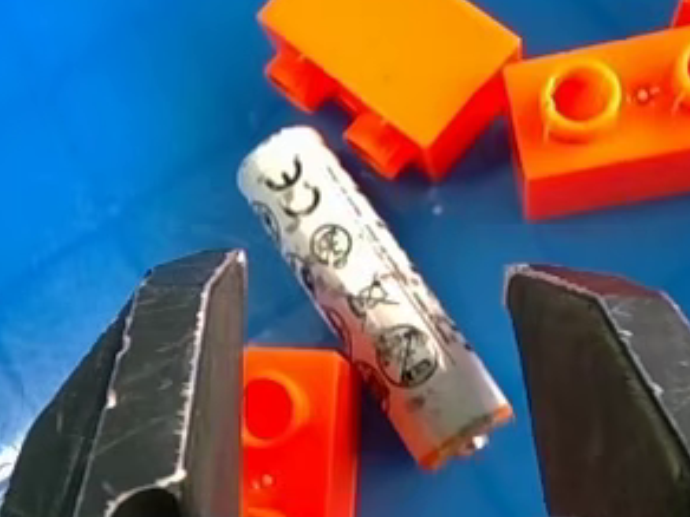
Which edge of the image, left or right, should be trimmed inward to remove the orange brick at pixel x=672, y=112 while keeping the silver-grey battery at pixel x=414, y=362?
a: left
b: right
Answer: b
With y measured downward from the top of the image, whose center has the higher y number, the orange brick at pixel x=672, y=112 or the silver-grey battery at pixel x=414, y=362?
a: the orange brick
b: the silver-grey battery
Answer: b
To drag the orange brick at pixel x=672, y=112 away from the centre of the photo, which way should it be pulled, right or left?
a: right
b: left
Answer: a
